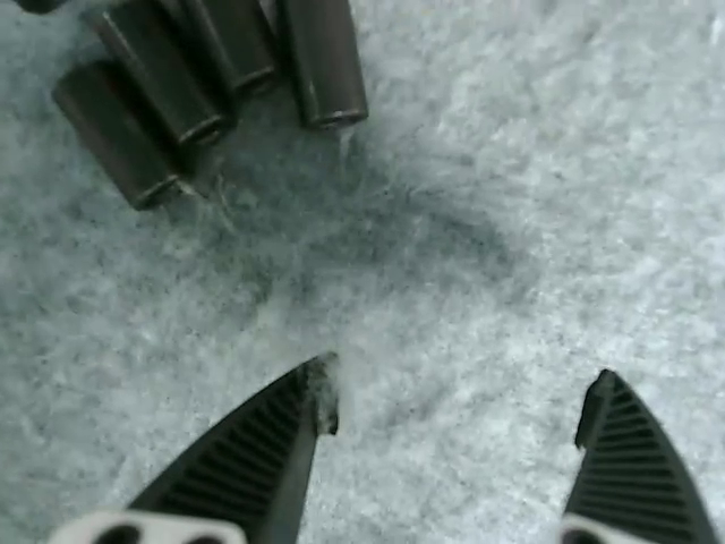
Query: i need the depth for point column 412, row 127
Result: 13.8 centimetres
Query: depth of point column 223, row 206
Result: 14.1 centimetres
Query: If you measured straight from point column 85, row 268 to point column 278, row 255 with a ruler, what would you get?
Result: 5.4 centimetres
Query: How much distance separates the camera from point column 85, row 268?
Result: 14.3 centimetres
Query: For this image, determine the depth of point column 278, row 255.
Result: 14.2 centimetres
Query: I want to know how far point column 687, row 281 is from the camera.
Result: 14.4 centimetres
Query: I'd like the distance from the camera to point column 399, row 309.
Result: 14.5 centimetres
